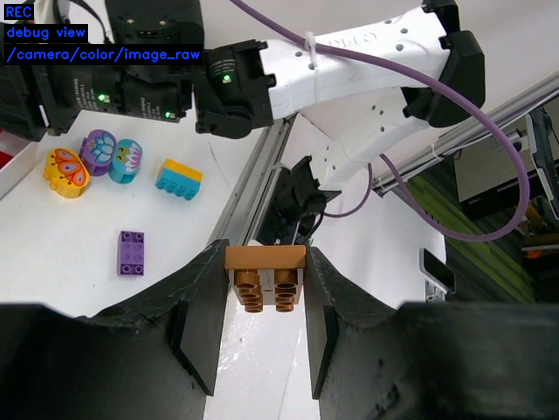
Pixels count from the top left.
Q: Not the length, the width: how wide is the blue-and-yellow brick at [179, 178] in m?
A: My estimate is 0.067 m.
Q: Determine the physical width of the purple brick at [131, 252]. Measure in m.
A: Maybe 0.033 m.
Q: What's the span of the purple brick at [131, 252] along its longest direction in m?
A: It's about 0.060 m long.
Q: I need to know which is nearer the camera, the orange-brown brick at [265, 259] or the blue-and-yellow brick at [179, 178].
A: It's the orange-brown brick.
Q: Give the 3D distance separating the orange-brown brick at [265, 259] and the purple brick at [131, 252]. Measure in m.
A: Somewhere around 0.389 m.
